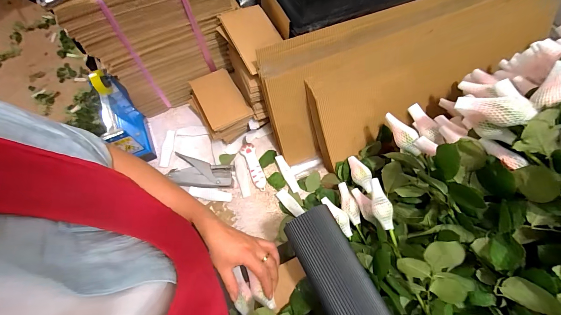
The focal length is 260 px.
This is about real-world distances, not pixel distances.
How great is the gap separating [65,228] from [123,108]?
21.00 inches

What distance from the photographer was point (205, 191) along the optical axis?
564 millimetres

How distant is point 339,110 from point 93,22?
17.95 inches

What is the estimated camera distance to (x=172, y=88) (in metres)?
0.614

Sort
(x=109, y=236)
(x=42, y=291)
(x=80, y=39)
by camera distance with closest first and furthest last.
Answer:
(x=42, y=291) < (x=109, y=236) < (x=80, y=39)

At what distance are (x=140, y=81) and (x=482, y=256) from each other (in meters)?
0.682

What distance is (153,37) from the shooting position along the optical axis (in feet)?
1.652

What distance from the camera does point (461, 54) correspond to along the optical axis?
1.754 ft

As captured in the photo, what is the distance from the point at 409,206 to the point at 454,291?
13.9cm

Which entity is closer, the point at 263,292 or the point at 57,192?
the point at 57,192

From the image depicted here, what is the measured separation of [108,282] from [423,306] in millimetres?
396

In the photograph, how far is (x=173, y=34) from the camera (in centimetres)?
51.6

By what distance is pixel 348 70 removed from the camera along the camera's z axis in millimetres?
493

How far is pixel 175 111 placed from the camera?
0.672 meters

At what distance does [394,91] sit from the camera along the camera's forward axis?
20.84 inches

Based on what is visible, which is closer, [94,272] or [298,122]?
[94,272]

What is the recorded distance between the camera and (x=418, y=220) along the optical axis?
17.31 inches

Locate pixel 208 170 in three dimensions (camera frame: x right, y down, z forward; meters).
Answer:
(-0.158, 0.029, 0.573)

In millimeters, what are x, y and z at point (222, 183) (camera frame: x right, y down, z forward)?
(-123, 55, 558)

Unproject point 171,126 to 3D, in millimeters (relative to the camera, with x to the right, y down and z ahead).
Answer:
(-271, -78, 655)

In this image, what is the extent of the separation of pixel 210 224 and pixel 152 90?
0.363 metres

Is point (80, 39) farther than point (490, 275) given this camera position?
Yes

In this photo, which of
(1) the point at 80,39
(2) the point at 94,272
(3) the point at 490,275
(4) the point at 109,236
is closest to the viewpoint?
(2) the point at 94,272
